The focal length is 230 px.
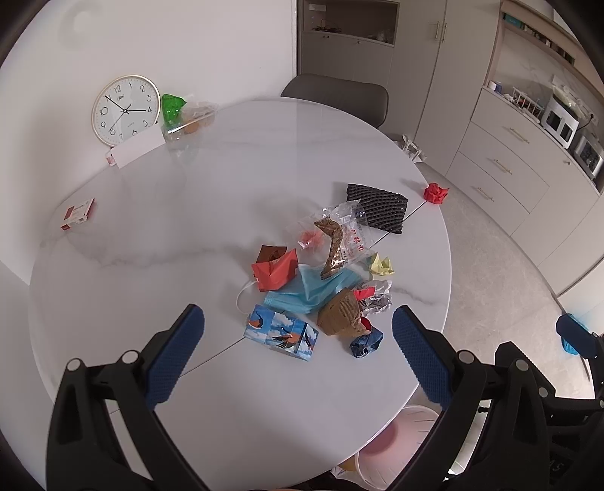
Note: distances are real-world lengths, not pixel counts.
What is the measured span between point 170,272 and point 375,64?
7.125 ft

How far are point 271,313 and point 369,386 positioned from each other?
18.0 centimetres

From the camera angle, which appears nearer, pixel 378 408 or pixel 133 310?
pixel 378 408

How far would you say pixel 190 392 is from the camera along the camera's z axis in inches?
10.59

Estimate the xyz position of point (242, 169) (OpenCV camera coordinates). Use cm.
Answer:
(-13.5, -19.0, 54.0)

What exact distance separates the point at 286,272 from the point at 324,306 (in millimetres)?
75

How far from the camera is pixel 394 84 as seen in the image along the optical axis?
1.483 m

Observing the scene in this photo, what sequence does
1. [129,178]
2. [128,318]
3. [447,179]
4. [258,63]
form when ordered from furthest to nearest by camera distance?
1. [447,179]
2. [258,63]
3. [129,178]
4. [128,318]

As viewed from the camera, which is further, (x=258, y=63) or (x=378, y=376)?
(x=258, y=63)

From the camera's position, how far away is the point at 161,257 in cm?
39.9

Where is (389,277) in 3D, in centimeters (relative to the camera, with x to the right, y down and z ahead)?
(15.8, 5.3, 37.8)

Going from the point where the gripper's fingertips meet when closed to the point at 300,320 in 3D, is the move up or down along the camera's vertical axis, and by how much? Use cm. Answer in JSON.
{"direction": "down", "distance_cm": 6.7}

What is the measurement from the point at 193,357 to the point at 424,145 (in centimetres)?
209.9

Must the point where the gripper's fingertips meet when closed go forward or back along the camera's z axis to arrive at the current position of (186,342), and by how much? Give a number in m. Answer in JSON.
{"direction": "back", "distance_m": 0.042}

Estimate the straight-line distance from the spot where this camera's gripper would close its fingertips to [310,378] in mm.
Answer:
221

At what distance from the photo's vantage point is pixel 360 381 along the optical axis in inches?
11.22

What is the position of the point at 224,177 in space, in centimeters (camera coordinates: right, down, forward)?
(-17.7, -16.7, 52.4)

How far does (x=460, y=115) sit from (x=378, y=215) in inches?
62.19

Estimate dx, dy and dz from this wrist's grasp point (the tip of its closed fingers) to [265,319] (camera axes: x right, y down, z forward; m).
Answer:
(-0.043, 0.064, 0.173)

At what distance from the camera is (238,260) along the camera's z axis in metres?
0.399

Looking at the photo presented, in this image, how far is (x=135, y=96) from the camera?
0.491 m

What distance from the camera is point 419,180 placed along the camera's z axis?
527mm

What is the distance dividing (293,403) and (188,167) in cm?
59.5

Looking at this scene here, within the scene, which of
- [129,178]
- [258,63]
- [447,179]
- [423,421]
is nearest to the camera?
[423,421]

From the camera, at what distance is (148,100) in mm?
528

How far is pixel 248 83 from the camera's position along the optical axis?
771 millimetres

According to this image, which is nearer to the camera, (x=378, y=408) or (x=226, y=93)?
(x=378, y=408)
